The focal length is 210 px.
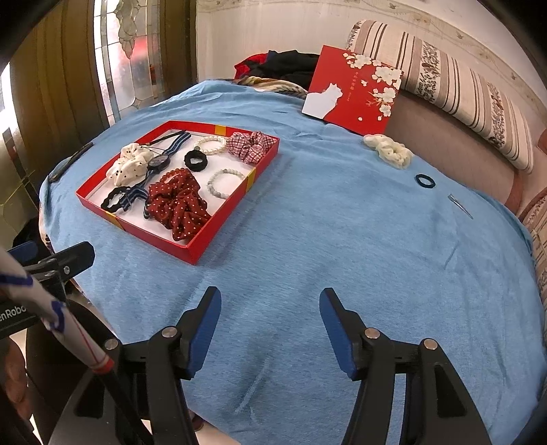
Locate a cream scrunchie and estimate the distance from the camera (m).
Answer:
(388, 151), 0.384 m

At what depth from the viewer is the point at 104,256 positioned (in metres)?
0.20

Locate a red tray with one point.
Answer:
(202,245)

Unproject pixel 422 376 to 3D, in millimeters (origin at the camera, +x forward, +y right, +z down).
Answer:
(46, 53, 49)

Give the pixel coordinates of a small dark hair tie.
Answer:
[425,180]

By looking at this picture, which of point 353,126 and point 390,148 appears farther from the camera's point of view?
point 353,126

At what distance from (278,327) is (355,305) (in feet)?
0.27

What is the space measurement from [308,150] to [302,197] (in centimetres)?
14.5

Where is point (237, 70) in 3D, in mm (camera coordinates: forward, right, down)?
(794, -164, -817)

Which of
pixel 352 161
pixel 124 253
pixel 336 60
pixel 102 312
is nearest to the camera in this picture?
pixel 102 312

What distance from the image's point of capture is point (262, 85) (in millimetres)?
621

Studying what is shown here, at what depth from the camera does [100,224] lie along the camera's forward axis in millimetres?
226

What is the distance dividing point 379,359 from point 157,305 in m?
0.19

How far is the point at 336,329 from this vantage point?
85mm

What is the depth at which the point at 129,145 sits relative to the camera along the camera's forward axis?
28.3 cm

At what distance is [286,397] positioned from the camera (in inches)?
5.36

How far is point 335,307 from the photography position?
94mm

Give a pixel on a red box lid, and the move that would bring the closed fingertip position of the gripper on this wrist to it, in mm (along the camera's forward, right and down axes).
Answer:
(356, 89), offset (290, 223, -421)

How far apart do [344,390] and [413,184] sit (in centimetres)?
39.4

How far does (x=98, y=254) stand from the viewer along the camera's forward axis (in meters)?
0.20

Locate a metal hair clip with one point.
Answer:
[460, 205]

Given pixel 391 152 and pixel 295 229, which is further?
pixel 391 152

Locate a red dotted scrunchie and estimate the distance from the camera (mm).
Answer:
(178, 202), 205 mm
